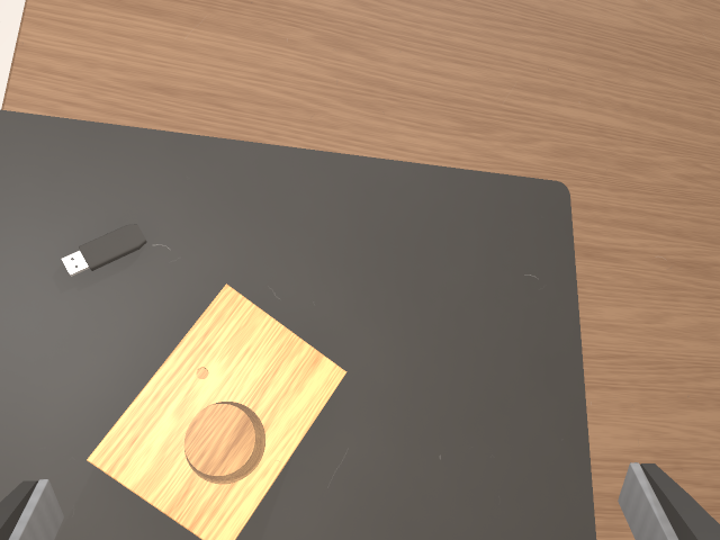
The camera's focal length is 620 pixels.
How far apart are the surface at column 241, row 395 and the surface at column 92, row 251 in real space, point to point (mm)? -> Approx. 140 millimeters.
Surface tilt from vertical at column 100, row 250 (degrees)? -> Approx. 90 degrees.
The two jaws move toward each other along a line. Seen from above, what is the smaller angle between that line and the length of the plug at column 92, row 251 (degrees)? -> Approx. 30 degrees.
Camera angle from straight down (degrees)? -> Approx. 21 degrees.
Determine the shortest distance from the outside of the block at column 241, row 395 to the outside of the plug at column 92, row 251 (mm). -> Approx. 62 millimeters.
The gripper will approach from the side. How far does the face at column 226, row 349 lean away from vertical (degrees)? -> Approx. 90 degrees.
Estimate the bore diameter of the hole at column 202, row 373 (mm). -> Approx. 6 millimeters.
